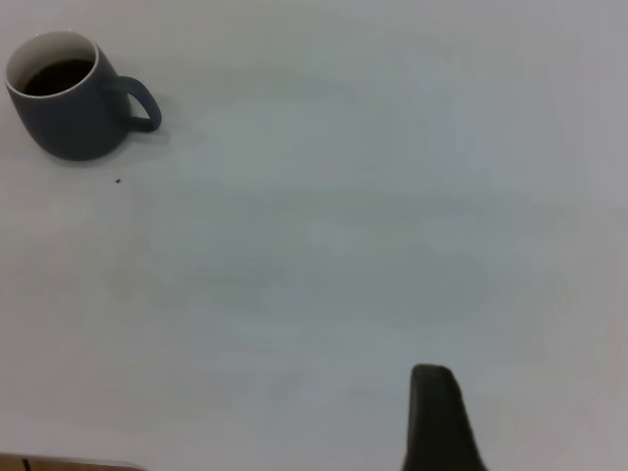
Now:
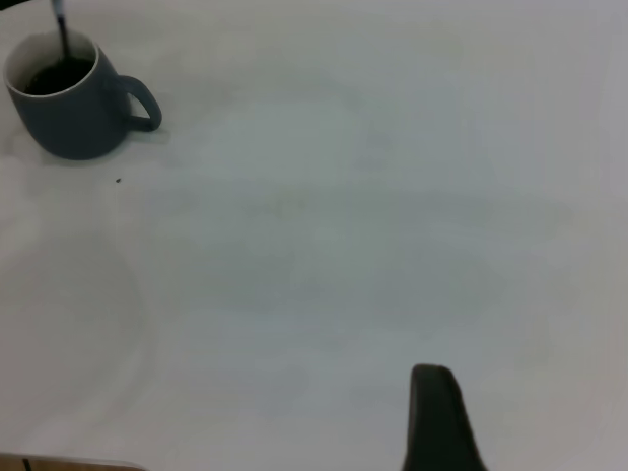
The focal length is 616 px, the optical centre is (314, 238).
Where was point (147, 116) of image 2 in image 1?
[147, 116]
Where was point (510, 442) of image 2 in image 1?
[509, 442]
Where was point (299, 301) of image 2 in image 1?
[298, 302]
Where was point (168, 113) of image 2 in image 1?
[168, 114]
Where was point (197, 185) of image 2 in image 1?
[196, 185]
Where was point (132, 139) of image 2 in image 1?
[132, 140]
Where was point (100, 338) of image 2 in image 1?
[100, 338]
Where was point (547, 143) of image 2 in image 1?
[545, 144]
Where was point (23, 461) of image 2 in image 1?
[23, 461]
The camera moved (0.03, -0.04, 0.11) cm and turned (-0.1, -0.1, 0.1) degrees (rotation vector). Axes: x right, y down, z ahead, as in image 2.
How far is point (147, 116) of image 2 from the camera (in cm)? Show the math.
Same point in image 1: (147, 116)
Lens distortion: small
With the camera's turn undone = (147, 116) rotated by (0.1, 0.1, -0.1) degrees = (148, 115)
Disparity in x = 148 - 147 = 1 px, too small to triangulate
Depth ~ 60.2 cm
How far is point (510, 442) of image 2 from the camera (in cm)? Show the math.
Same point in image 1: (509, 442)
Lens distortion: small
With the camera's turn undone = (509, 442) rotated by (0.1, 0.1, -0.1) degrees = (510, 441)
Disparity in y = 441 - 442 = -1 px, too small to triangulate
Depth ~ 45.0 cm
